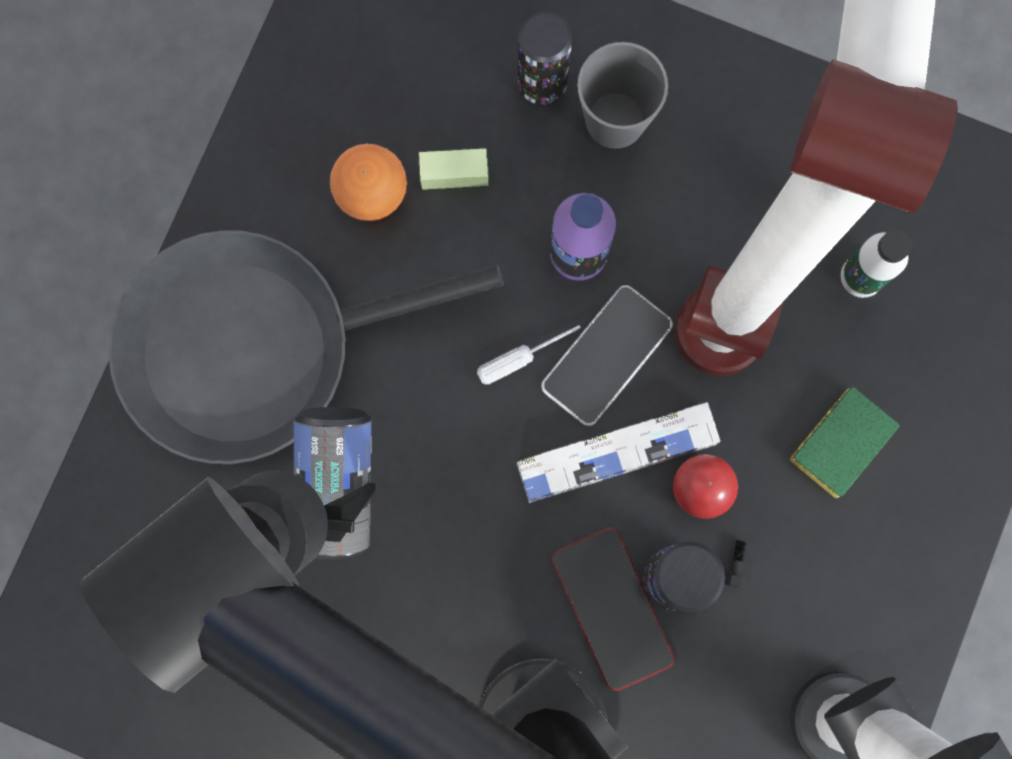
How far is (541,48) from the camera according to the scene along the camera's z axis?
1.47m

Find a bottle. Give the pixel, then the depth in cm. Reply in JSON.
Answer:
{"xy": [876, 263], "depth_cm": 145.7}

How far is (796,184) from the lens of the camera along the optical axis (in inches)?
39.28

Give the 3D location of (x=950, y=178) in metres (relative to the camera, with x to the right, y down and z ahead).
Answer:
(0.470, -0.213, 1.584)

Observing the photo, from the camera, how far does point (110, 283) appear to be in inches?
98.13

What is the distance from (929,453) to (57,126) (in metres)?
1.63

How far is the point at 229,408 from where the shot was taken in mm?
1547

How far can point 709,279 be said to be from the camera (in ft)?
4.67

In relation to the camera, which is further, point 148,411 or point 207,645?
point 148,411

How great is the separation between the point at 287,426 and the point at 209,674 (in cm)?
26.2

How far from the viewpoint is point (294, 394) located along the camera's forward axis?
1.55 metres

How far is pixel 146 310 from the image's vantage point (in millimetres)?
1551

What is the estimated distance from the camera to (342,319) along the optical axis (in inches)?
59.77

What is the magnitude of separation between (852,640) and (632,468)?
0.28 metres

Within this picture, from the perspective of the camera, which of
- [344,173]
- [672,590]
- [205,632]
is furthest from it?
[344,173]

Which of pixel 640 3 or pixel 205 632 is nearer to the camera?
pixel 205 632

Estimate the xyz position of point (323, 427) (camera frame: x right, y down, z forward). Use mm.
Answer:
(-154, 40, 1260)

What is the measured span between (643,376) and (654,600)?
23.2cm
